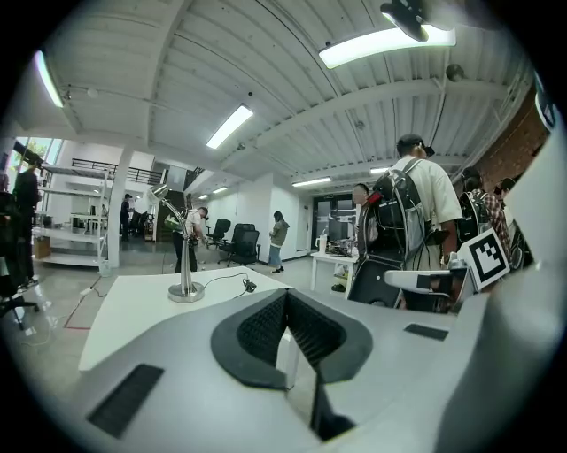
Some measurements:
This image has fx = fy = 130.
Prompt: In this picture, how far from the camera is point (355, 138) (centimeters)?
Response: 207.0 cm.

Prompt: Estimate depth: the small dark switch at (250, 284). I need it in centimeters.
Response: 57.5 cm.

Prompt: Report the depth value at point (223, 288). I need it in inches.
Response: 22.1 in.

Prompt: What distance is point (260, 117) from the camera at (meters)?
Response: 1.784 m.

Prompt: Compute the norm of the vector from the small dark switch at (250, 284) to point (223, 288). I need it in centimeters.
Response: 13.2 cm.

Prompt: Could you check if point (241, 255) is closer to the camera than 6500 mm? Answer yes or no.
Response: Yes.

